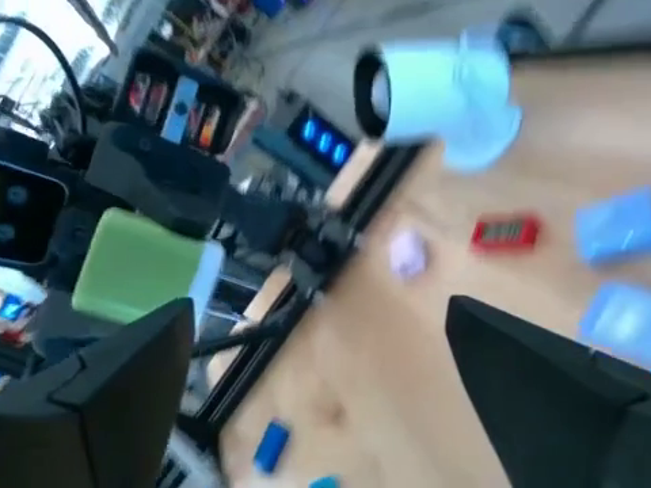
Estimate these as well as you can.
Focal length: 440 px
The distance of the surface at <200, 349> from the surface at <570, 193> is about 53.3cm.
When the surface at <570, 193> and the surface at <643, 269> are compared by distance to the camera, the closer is the surface at <643, 269>.
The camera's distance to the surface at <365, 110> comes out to 55.1cm.
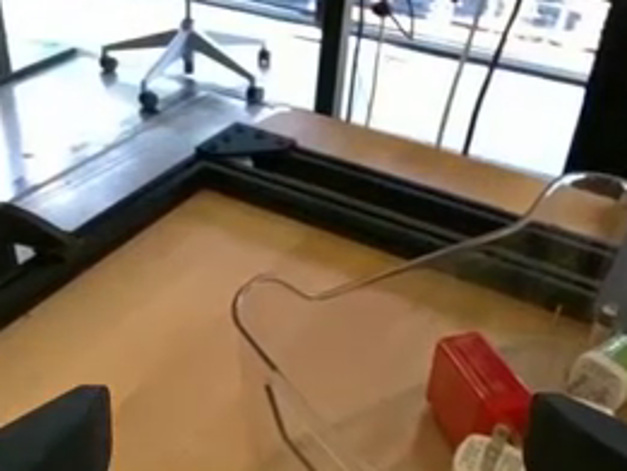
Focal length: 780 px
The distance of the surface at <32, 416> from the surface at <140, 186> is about 49.8cm.
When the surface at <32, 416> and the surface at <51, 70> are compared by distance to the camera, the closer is the surface at <32, 416>.
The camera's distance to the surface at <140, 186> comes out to 57.5cm.
